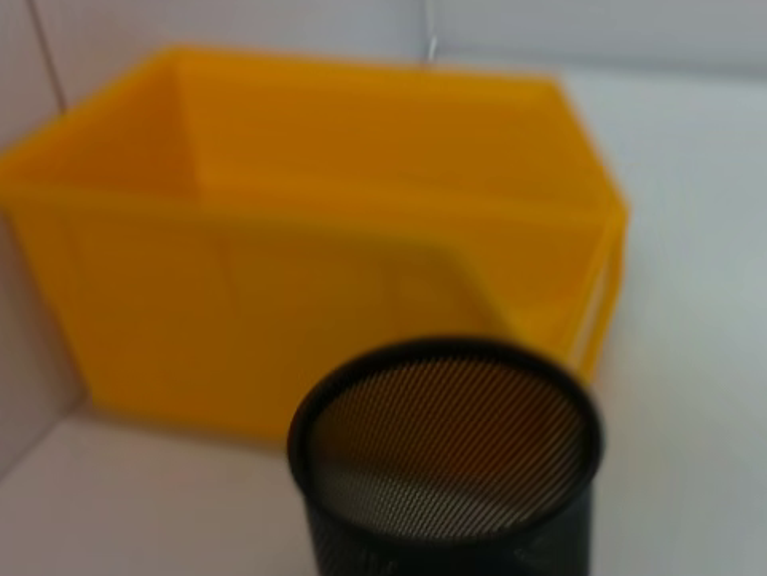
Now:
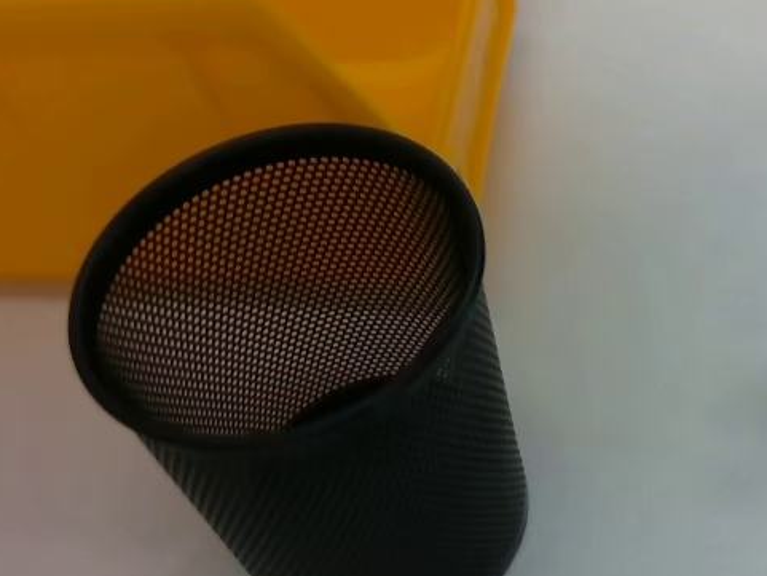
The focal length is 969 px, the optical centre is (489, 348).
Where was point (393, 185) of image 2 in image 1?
[530, 393]
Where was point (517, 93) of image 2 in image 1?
[611, 352]
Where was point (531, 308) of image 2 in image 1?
[605, 524]
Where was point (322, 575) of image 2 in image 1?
out of view
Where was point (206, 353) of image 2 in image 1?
[354, 499]
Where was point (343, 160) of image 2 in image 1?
[497, 368]
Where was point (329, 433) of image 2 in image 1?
[472, 555]
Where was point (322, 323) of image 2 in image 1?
[442, 496]
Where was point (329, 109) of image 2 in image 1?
[485, 332]
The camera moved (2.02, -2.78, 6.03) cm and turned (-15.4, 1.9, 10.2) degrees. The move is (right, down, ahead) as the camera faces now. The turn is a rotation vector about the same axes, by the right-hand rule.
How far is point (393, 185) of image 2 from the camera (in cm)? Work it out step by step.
In image 1: (530, 393)
Lens distortion: small
Corrected for the turn = (530, 393) rotated by (15.4, -1.9, -10.2) degrees = (482, 125)
Disparity in x = 482 − 393 = 89 px
Pixels from centre = 482 − 489 = -7 px
Depth = (focal length × move right − pixels from centre × move ahead) / disparity = (969 × 2.02 − (-7) × 6.03) / 89 = (1957.38 − (-42.21)) / 89 = 1999.59 / 89 = 22.5 cm
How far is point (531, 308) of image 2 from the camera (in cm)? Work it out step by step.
In image 1: (605, 524)
Lens distortion: small
Corrected for the turn = (605, 524) rotated by (15.4, -1.9, -10.2) degrees = (577, 242)
Disparity in y = 242 − 308 = -66 px
Pixels from centre = 242 − 348 = -106 px
Depth = (focal length × move down − pixels from centre × move ahead) / disparity = (969 × (-2.78) − (-106) × 6.03) / (-66) = (-2693.82 − (-639.18)) / (-66) = -2054.64 / (-66) = 31.1 cm
